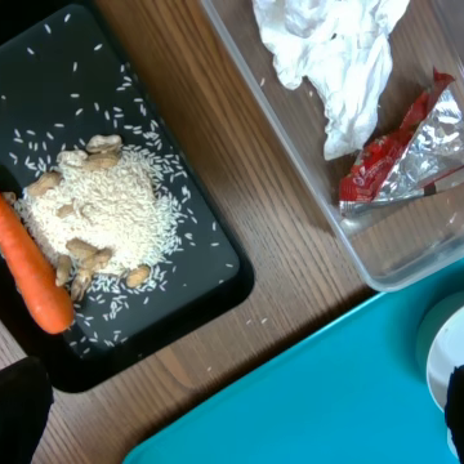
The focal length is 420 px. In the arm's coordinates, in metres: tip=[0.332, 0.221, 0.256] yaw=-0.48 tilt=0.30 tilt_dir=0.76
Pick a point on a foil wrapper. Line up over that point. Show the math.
Foil wrapper: pixel (411, 147)
Spot straight below the gripper: (219, 219)
Error right in the picture ≈ 0.141 m
Error up in the picture ≈ 0.059 m
Picture right, in the arm's axes = (cos(yaw), sin(yaw)) = (cos(-0.48), sin(-0.48)) = (0.887, -0.462)
Picture up, in the arm's axes = (-sin(yaw), cos(yaw)) = (0.462, 0.887)
Move = error right · picture right + error up · picture up = 0.141 · (0.887, -0.462) + 0.059 · (0.462, 0.887) = (0.152, -0.013) m
Target = tip + move = (0.332, 0.221) + (0.152, -0.013) = (0.484, 0.208) m
Length of the move = √(0.152² + (-0.013)²) = 0.153 m
Lined up before the move (within 0.02 m)? 0.153 ≥ 0.02, so no
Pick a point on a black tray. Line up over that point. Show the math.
Black tray: pixel (197, 279)
Spot straight below the gripper: (219, 219)
Error right in the picture ≈ -0.018 m
Error up in the picture ≈ -0.051 m
Picture right, in the arm's axes = (cos(yaw), sin(yaw)) = (cos(-0.48), sin(-0.48)) = (0.887, -0.462)
Picture up, in the arm's axes = (-sin(yaw), cos(yaw)) = (0.462, 0.887)
Move = error right · picture right + error up · picture up = -0.018 · (0.887, -0.462) + (-0.051) · (0.462, 0.887) = (-0.040, -0.037) m
Target = tip + move = (0.332, 0.221) + (-0.040, -0.037) = (0.292, 0.184) m
Length of the move = √((-0.040)² + (-0.037)²) = 0.054 m
Lined up before the move (within 0.02 m)? 0.054 ≥ 0.02, so no
